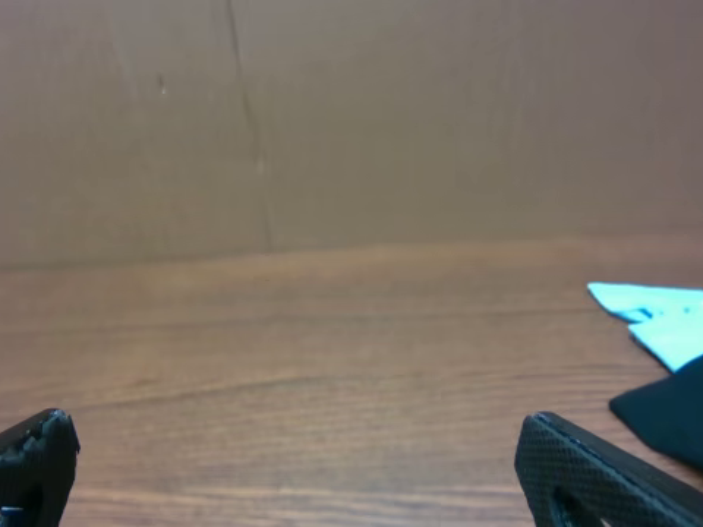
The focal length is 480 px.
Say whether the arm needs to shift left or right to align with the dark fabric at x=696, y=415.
right
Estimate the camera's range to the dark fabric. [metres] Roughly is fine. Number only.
0.35
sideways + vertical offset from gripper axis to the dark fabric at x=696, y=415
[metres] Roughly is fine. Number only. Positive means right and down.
(0.30, 0.18)
